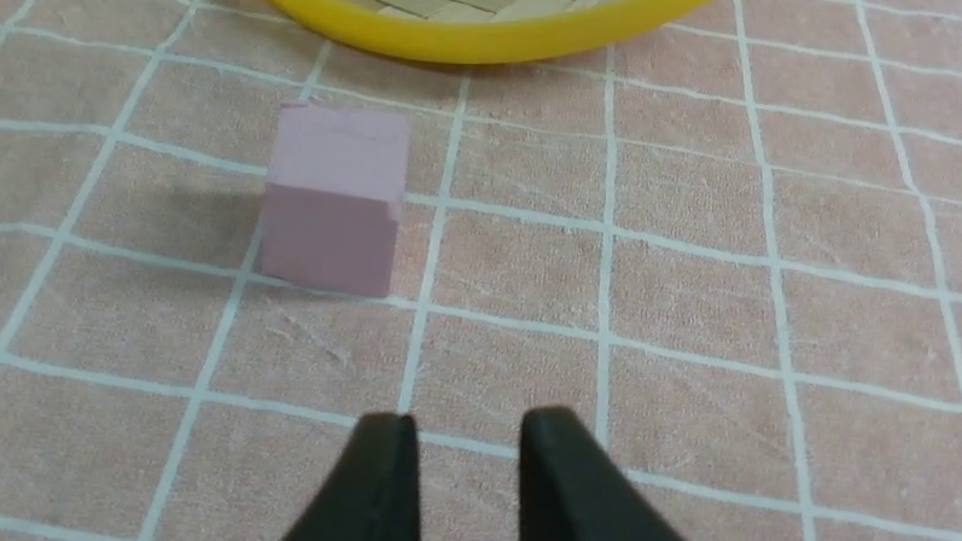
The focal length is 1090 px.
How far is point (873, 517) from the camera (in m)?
0.254
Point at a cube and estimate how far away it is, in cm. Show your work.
Position in the image: (332, 209)
Endpoints: (321, 289), (346, 110)
Apparent size = √((346 − 321)² + (289 − 110)²) = 181 px
Actual size ≈ 4.7 cm
Distance from the camera = focal length × actual size / apparent size = 1090 × 4.7 / 181 = 28.3 cm
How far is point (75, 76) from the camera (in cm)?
33.5
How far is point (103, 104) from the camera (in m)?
0.327
